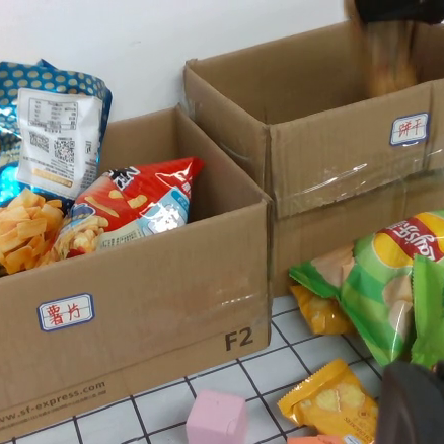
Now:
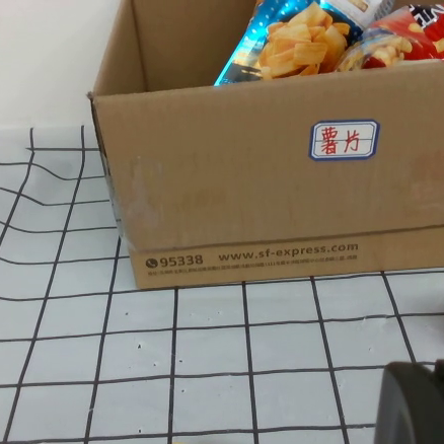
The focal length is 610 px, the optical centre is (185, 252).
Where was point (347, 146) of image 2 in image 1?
[70, 316]
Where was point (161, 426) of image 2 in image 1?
out of view
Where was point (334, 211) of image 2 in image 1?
[75, 364]
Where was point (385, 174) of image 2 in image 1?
[108, 328]
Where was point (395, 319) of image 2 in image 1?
[144, 440]
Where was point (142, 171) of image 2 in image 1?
out of view
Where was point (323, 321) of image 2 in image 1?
out of view
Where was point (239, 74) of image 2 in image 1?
out of view
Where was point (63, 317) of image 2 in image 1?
out of view
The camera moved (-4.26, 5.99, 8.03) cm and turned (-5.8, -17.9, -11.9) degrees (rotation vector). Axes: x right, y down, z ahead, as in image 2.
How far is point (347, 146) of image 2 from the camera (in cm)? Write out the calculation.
Match in image 1: (70, 316)
Lens distortion: small
Without the rotation = (70, 316) rotated by (5.8, 17.9, 11.9) degrees = (257, 249)
Parallax in y = 249 - 146 = 103 px
Pixels from centre = 249 - 252 = -3 px
Depth = (focal length * move down - pixels from centre * move ahead) / parallax = (610 * 5.99 - (-3) * 8.03) / 103 = (3653.9 - (-24.09)) / 103 = 3677.99 / 103 = 35.7 cm
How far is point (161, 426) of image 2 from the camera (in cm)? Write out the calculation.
Match in image 1: out of view, so can't triangulate
Depth ~ 35.8 cm
